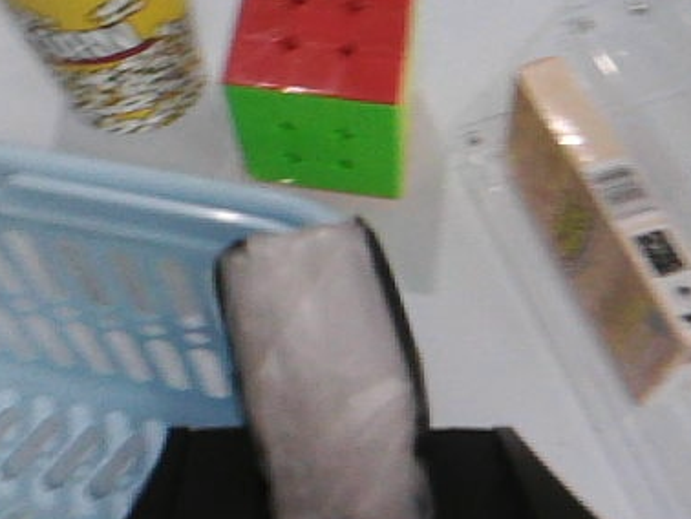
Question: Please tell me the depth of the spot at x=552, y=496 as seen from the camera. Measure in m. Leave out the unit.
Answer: 0.095

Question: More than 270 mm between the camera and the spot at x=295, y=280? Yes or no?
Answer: No.

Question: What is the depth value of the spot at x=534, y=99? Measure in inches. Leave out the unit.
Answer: 17.1

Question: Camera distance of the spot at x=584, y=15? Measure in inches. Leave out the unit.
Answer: 22.3

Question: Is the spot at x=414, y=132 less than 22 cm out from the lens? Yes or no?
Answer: No.

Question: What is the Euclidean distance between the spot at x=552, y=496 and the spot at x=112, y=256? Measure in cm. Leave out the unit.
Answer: 25.2

